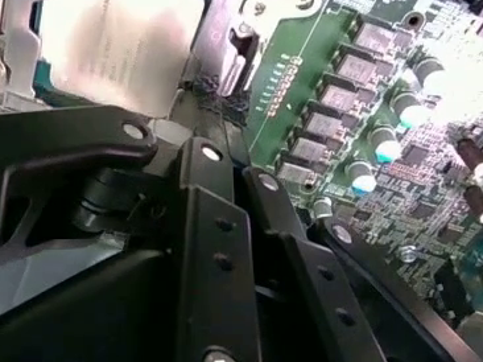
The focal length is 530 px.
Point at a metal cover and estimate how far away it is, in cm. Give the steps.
Location: (118, 25)
Edges: (42, 11), (186, 59)
Size in pixels = √((186 - 42)² + (59 - 11)²) = 152 px
Real size ≈ 4.3 cm
Depth = focal length × real size / size in pixels = 530 × 4.3 / 152 = 15.0 cm
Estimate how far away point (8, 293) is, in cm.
21.4
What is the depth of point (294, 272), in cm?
9.1
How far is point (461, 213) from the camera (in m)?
0.189
